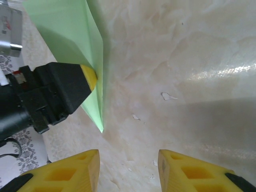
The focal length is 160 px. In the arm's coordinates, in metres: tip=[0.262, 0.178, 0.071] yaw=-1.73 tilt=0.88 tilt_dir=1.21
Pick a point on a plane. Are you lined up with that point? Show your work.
Plane: at (76, 36)
Where the gripper would land if lowered vertically: (185, 125)
Error right in the picture ≈ -0.151 m
Error up in the picture ≈ 0.078 m
Picture right, in the arm's axes = (cos(yaw), sin(yaw)) = (cos(-1.73), sin(-1.73)) = (-0.159, -0.987)
Picture up, in the arm's axes = (-sin(yaw), cos(yaw)) = (0.987, -0.159)
Move = error right · picture right + error up · picture up = -0.151 · (-0.159, -0.987) + 0.078 · (0.987, -0.159) = (0.101, 0.137) m
Target = tip + move = (0.262, 0.178) + (0.101, 0.137) = (0.363, 0.315) m
Length of the move = √(0.101² + 0.137²) = 0.170 m
Lined up (within 0.02 m)? 0.170 ≥ 0.02, so no
